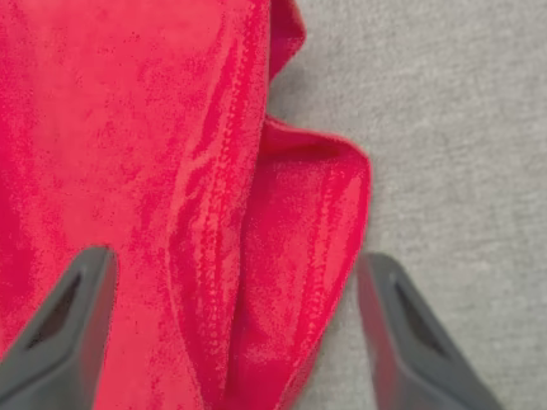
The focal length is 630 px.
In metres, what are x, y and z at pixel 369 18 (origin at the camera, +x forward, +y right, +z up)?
(0.220, 0.033, 0.065)

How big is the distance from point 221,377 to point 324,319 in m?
0.034

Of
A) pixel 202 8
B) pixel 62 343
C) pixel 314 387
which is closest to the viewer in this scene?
pixel 62 343

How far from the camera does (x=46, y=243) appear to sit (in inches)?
8.11

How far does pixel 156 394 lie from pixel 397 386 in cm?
10.9

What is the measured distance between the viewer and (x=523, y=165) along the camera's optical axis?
183 mm

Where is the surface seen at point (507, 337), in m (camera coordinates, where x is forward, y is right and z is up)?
(0.165, 0.062, -0.035)

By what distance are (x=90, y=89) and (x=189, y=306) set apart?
0.083m

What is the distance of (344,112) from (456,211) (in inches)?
1.97

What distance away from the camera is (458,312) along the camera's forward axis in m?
0.171

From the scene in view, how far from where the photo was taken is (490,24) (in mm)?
206

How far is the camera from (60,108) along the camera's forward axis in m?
0.210

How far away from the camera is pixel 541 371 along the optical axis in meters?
0.160

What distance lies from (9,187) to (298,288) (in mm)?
107

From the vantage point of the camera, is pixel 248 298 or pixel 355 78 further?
pixel 355 78

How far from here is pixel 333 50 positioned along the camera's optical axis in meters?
0.219

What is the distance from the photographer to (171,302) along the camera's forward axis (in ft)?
0.584

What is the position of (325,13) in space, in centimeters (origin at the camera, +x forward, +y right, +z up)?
(22.7, 1.8, 6.9)

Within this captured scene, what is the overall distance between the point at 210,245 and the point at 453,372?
4.23 inches

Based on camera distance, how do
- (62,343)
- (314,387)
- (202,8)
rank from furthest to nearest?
(202,8) > (314,387) > (62,343)

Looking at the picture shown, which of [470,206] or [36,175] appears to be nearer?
[470,206]

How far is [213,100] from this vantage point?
18.3 cm
